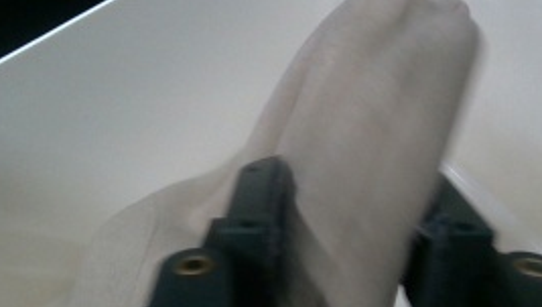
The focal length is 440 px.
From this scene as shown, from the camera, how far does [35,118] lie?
0.600 feet

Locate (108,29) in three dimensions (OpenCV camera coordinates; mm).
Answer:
(-62, -48, 176)

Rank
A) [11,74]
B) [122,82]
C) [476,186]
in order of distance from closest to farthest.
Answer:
[11,74] < [122,82] < [476,186]

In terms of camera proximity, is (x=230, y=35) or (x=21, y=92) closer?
(x=21, y=92)

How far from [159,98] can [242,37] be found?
48 mm

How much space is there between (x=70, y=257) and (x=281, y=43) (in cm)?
16.1

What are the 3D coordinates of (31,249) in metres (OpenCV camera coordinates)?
(-0.120, 0.048, 0.226)

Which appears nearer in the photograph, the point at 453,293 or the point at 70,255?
the point at 453,293

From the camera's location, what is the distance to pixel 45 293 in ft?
0.821

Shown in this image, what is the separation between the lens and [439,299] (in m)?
0.071

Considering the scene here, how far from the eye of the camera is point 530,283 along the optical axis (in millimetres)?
61

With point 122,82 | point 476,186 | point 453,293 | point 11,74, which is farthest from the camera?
point 476,186

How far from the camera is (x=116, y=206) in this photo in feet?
0.782

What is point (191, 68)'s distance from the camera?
20.7 cm

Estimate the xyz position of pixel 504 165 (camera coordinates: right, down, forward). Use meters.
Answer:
(0.115, 0.006, 0.212)

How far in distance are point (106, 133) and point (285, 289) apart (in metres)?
0.147

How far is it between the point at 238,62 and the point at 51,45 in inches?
3.24

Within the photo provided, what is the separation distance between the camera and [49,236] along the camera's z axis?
0.744 feet

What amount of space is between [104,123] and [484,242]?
0.174 metres

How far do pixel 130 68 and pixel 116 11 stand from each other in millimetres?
25

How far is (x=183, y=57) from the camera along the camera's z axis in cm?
20.1

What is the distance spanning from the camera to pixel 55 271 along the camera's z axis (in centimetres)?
24.4

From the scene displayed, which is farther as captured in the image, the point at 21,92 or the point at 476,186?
the point at 476,186
